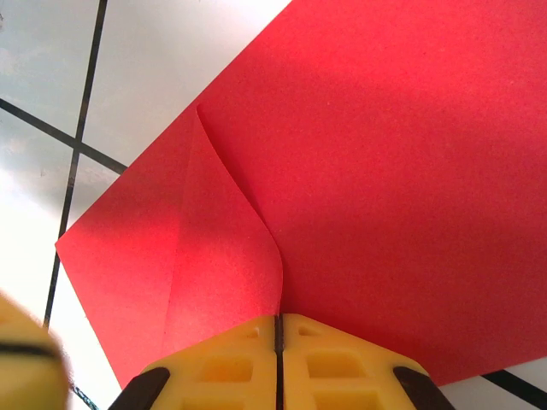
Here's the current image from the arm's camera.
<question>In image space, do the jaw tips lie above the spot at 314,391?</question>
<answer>yes</answer>
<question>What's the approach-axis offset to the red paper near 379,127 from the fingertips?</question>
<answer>approx. 0.011m</answer>
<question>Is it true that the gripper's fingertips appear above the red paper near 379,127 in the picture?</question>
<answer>no</answer>
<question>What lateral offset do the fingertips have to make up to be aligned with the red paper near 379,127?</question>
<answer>0.023m to the right</answer>
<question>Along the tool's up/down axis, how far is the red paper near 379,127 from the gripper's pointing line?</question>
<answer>0.054m up</answer>
